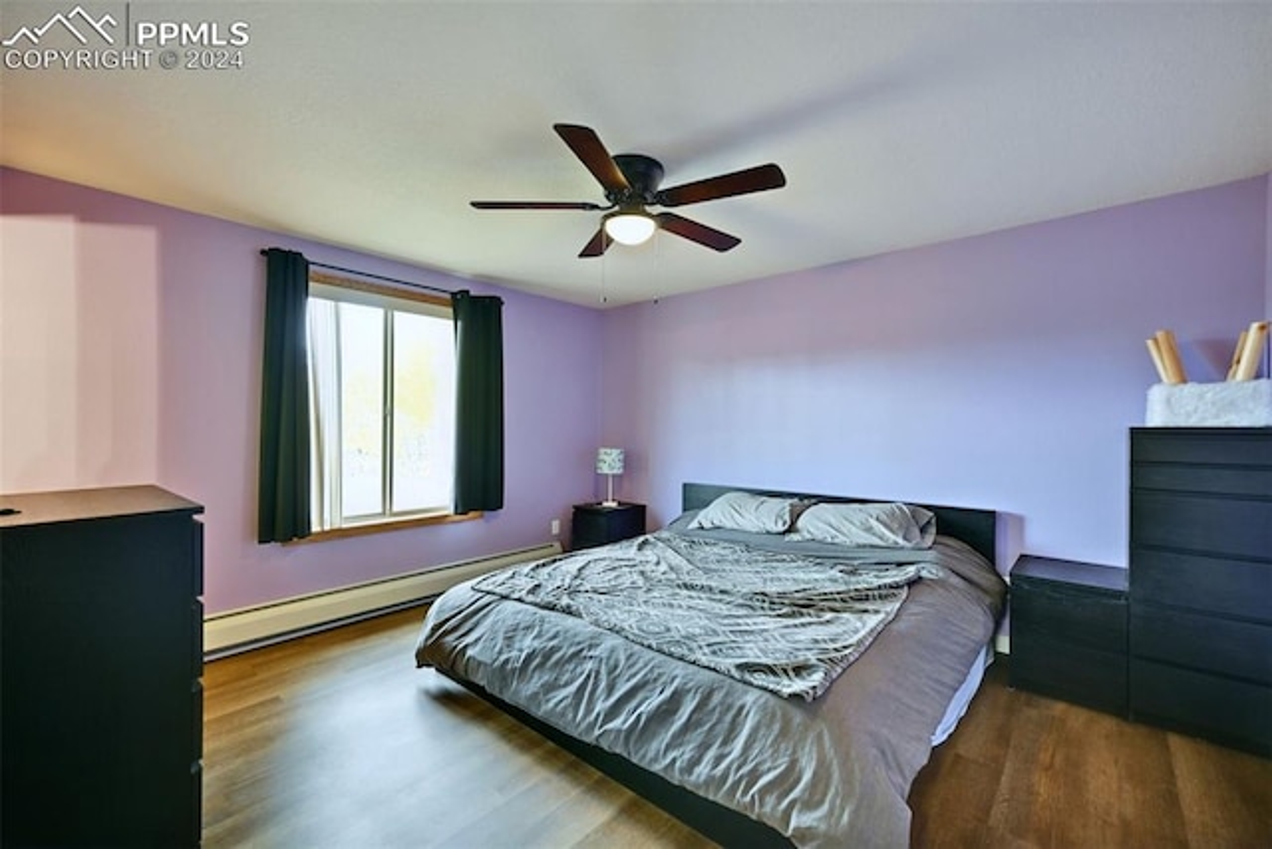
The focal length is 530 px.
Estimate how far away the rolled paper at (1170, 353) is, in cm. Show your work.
Opposite edges: (1158, 330), (1175, 384)
Physical span ≈ 26.3 cm
Span in pixels = √((1175 - 1158)² + (384 - 330)²) = 57 px
Distance from the camera = focal length × physical span / span in pixels = 530 × 26.3 / 57 = 244.5 cm
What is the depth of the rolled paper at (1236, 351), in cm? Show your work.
Opposite edges: (1244, 329), (1229, 380)
Physical span ≈ 23.7 cm
Span in pixels = √((1244 - 1229)² + (380 - 329)²) = 53 px
Distance from the camera = focal length × physical span / span in pixels = 530 × 23.7 / 53 = 237.0 cm
